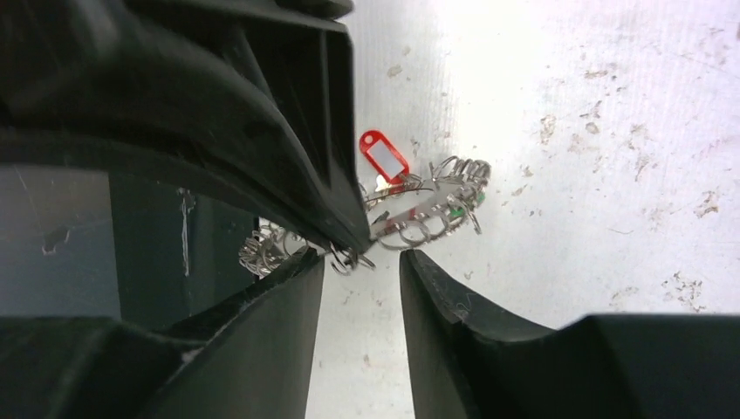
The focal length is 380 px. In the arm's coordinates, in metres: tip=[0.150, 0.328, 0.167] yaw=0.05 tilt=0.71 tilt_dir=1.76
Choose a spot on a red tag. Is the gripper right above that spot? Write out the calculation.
Red tag: at (379, 150)
Where the gripper would land: (387, 196)
Error right in the picture ≈ -0.007 m
Error up in the picture ≈ 0.037 m
Picture right, in the arm's axes = (cos(yaw), sin(yaw)) = (cos(0.05), sin(0.05)) = (0.999, 0.050)
Picture up, in the arm's axes = (-sin(yaw), cos(yaw)) = (-0.050, 0.999)
Move = error right × picture right + error up × picture up = -0.007 × (0.999, 0.050) + 0.037 × (-0.050, 0.999) = (-0.009, 0.037) m
New position = tip + move = (0.150, 0.328) + (-0.009, 0.037) = (0.141, 0.365) m
Distance to move = √((-0.009)² + 0.037²) = 0.038 m
Lined up (within 0.02 m)? 0.038 ≥ 0.02, so no
